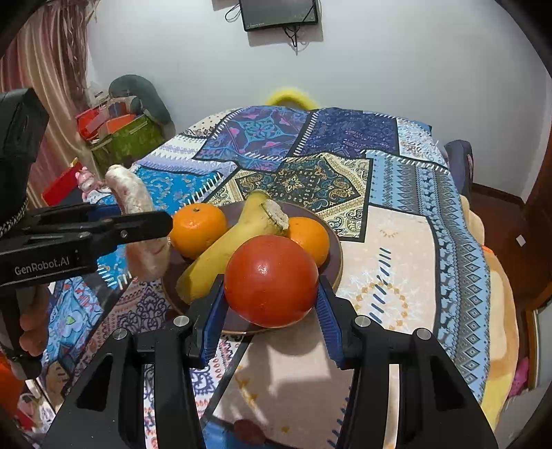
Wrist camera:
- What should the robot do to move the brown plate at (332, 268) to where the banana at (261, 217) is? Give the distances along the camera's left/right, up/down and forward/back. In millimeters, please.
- Left by 66 mm; up by 47 mm; back by 33 mm
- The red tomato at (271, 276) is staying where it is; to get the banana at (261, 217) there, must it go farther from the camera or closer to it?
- Closer
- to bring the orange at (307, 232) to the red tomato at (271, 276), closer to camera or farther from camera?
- Closer
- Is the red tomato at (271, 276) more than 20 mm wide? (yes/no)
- Yes
